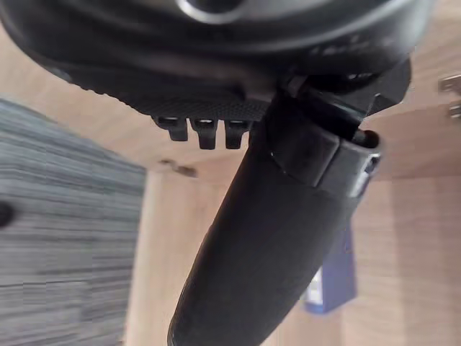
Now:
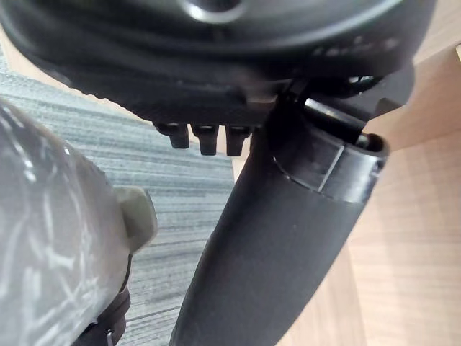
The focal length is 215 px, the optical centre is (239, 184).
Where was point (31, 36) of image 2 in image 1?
on the gripper
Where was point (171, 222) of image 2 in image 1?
[69, 211]
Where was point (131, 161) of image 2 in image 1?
[42, 153]
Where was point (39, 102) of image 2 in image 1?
out of view
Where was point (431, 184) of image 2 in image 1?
hidden
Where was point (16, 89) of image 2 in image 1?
out of view
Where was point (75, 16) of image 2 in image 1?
on the gripper
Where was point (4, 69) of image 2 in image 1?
out of view
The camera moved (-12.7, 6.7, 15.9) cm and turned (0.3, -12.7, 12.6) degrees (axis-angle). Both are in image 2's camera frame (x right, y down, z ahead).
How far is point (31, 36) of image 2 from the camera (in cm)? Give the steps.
In image 1: it moves with the camera, so can't triangulate
Estimated depth ≈ 3.9 cm
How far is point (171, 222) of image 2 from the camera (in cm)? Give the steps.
In image 1: (69, 211)
Lens distortion: small
Corrected for the turn = (69, 211) rotated by (-0.3, 12.7, -12.6) degrees = (144, 236)
Parallax in x = 144 - 171 = -27 px
Pixels from centre = 144 - 239 = -95 px
Depth = (focal length · move right - pixels from centre · move ahead) / parallax = (215 · (-12.7) - (-95) · 15.9) / (-27) = (-2730.5 - (-1510.5)) / (-27) = -1220 / (-27) = 45.2 cm
